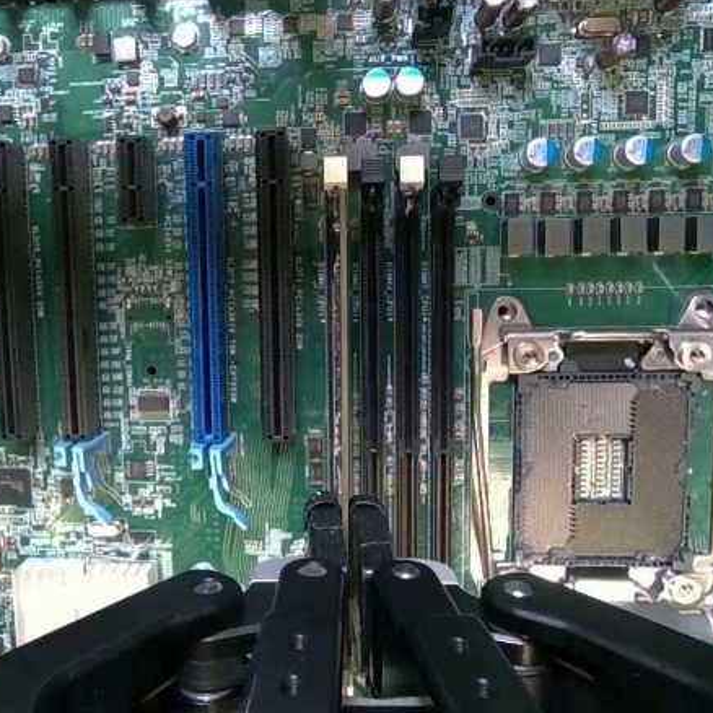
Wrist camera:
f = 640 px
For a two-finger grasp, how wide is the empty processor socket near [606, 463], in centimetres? 4.9
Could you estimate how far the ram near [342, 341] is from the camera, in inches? 7.5
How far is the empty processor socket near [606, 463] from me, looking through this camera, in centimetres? 19.0
